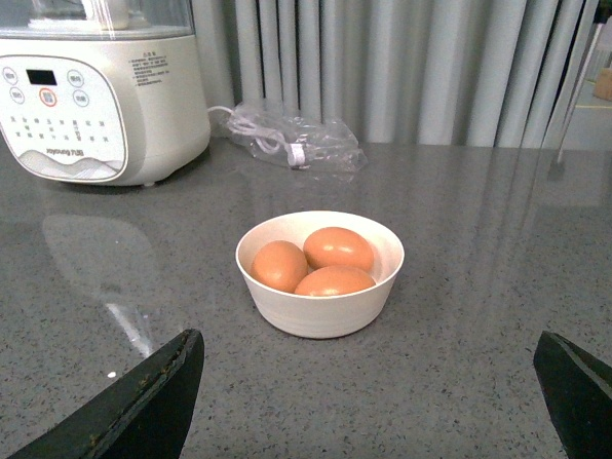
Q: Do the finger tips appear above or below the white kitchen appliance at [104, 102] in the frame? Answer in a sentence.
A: The finger tips appear below the white kitchen appliance at [104, 102] in the frame.
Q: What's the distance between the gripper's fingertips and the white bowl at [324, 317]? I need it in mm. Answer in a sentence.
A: Measured from the fingertips, the white bowl at [324, 317] is 159 mm away.
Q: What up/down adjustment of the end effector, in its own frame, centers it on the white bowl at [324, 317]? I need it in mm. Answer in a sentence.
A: The TCP, moving up or down in the tool frame to center on the white bowl at [324, 317], needs to go 96 mm down.
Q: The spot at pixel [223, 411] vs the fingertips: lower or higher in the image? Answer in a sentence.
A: The spot at pixel [223, 411] is lower in the image.
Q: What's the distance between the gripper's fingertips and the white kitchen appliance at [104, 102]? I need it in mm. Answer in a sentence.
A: Measured from the fingertips, the white kitchen appliance at [104, 102] is 438 mm away.
